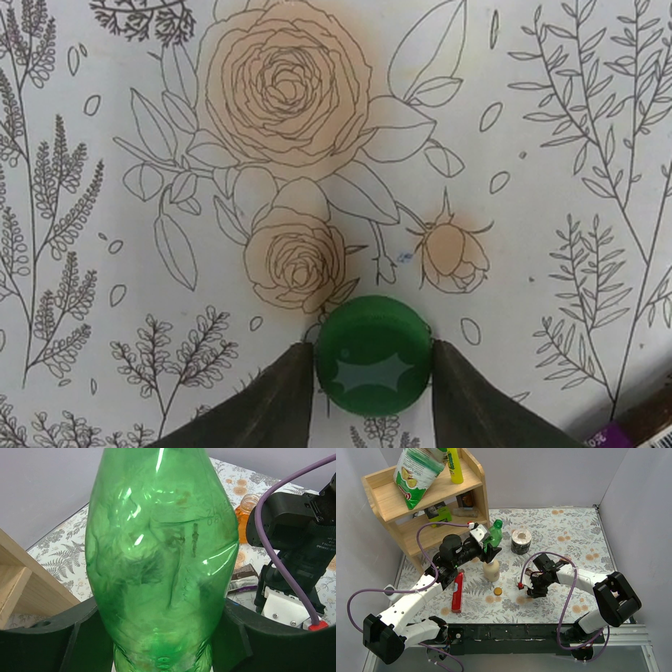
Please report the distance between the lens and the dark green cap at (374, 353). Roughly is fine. ~14 centimetres
